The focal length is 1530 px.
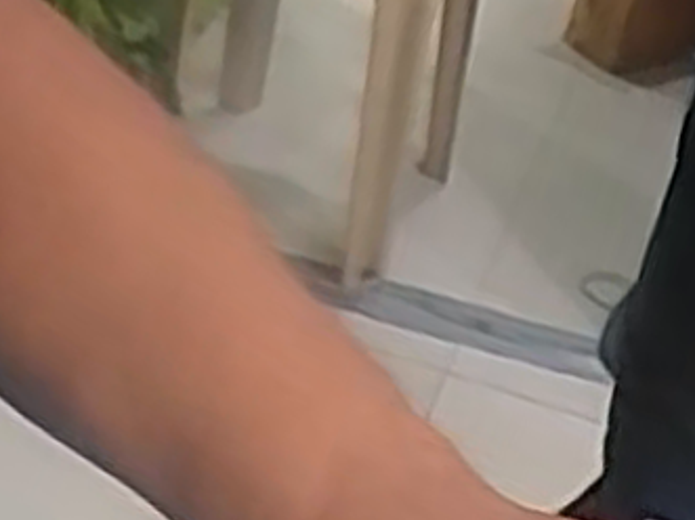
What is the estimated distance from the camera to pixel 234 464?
37.0 cm

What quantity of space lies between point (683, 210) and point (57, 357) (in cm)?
38.4

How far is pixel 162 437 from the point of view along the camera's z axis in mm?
381

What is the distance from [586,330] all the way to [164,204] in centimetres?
152.3

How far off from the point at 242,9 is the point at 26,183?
5.642ft

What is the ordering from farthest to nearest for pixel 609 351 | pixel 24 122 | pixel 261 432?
pixel 609 351 > pixel 24 122 > pixel 261 432

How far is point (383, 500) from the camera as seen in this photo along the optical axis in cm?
36.1

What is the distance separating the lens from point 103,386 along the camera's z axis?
0.39 meters

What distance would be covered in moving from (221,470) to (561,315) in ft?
5.22

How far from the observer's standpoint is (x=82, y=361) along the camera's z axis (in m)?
0.40

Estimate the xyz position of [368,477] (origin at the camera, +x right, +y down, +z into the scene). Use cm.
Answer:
(0.5, 5.2, 36.8)

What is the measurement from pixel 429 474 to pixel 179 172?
0.12 m

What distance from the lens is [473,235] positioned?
6.645 feet

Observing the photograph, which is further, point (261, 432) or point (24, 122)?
point (24, 122)

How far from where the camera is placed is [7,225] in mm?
411

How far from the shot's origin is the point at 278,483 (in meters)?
0.37

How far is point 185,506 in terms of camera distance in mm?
385

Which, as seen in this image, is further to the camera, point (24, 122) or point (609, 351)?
point (609, 351)

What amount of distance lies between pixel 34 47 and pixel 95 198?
55mm

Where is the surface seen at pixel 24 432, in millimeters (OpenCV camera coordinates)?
(-334, 179, 1588)

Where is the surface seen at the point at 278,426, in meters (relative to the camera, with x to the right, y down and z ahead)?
(-0.017, 0.041, 0.378)

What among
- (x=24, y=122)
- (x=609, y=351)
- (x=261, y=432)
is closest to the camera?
(x=261, y=432)
